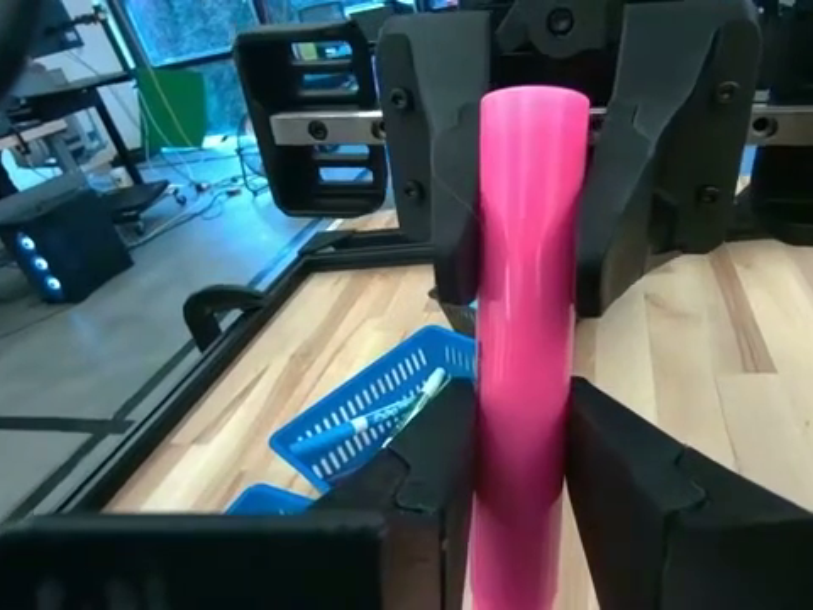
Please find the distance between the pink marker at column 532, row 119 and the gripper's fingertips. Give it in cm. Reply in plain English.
The Euclidean distance from the gripper fingertips to the pink marker at column 532, row 119 is 5.5 centimeters.
